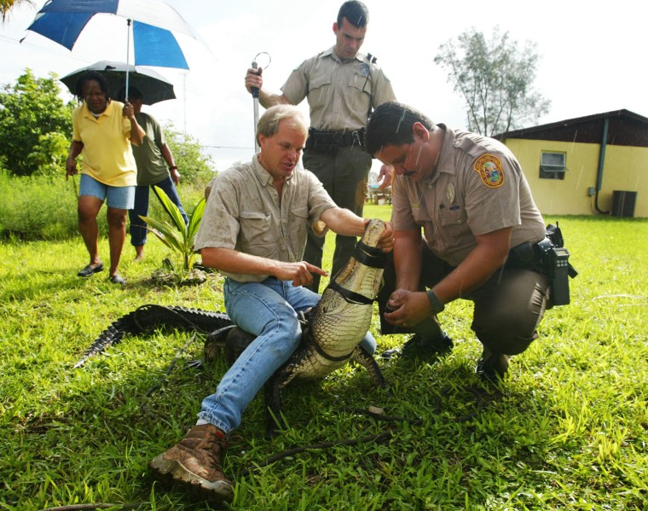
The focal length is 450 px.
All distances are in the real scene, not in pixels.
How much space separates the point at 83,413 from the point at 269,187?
1483 mm

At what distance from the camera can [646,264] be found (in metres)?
6.13

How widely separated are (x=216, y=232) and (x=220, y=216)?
0.29 feet

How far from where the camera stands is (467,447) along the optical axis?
6.45 feet

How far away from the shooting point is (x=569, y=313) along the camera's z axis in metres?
3.73

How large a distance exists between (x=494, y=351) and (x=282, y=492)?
1.37 metres

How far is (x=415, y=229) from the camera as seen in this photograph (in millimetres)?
2807

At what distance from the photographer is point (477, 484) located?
5.72ft

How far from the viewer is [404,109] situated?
2.33 m

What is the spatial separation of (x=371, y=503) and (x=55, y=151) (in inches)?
718

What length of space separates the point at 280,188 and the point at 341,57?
82.6 inches

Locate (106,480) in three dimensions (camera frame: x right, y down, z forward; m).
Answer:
(-0.83, 0.86, 1.73)

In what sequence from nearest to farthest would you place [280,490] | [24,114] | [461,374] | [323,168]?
[280,490], [461,374], [323,168], [24,114]

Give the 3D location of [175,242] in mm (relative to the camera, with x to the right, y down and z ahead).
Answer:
(-1595, -137, 4859)

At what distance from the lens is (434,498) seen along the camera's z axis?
5.50ft

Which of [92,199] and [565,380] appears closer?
[565,380]

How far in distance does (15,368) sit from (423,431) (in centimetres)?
240

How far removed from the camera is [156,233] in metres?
4.88

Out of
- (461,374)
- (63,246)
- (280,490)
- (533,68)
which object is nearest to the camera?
(280,490)

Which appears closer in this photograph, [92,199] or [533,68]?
[92,199]

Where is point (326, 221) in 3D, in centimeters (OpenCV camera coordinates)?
(2, -19, 255)

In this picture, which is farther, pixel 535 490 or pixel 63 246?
pixel 63 246

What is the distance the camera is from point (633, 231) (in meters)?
10.9
